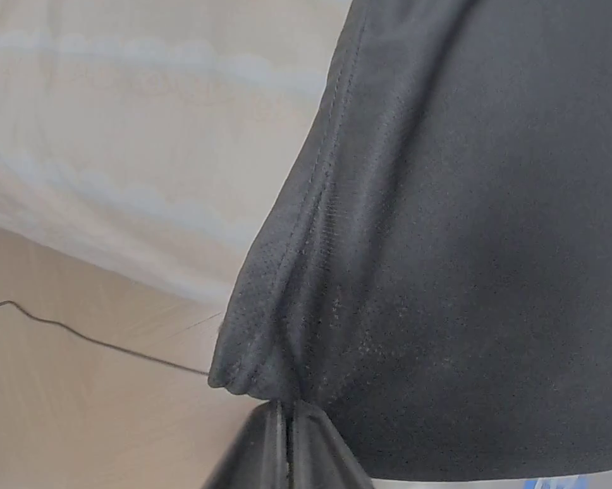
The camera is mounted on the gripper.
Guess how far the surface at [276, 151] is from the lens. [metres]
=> 0.133 metres
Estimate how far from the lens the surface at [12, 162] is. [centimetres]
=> 14.3 centimetres
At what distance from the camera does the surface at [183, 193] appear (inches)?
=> 5.4 inches
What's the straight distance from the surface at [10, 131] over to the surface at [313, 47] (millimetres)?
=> 174 millimetres
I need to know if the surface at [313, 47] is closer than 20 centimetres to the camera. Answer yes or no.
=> yes
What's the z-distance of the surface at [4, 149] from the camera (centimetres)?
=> 14.1 centimetres
